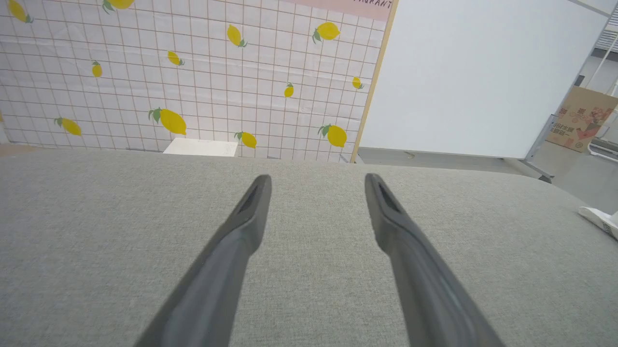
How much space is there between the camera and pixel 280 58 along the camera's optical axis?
766mm

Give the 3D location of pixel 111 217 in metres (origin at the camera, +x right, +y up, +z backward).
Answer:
(-0.207, -0.054, -0.245)

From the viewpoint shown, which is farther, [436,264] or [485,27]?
[485,27]

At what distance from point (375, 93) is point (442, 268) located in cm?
107.2

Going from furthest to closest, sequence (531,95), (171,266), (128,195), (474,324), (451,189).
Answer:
1. (531,95)
2. (451,189)
3. (128,195)
4. (171,266)
5. (474,324)

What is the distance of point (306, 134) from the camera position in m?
0.919

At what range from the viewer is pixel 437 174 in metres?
0.442

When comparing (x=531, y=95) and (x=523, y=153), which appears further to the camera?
(x=523, y=153)

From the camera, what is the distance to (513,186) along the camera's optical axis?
45.3 centimetres

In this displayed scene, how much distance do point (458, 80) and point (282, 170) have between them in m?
1.088

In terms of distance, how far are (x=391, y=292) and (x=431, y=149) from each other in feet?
3.991

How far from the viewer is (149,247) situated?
219mm

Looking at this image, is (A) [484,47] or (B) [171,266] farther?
(A) [484,47]

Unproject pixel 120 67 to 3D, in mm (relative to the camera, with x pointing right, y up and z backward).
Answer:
(-579, 305, -717)

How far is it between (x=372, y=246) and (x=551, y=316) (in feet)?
0.597

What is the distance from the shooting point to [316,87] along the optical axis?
2.720ft

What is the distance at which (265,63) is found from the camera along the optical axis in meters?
0.768

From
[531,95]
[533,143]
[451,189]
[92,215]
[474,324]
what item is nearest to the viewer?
[474,324]

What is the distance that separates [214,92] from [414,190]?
70.3 cm

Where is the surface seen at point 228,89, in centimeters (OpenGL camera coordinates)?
(-26.7, 25.7, -79.7)

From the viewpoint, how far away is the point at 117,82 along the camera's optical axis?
2.420 ft

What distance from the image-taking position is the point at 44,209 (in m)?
0.242

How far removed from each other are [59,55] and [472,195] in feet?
3.687
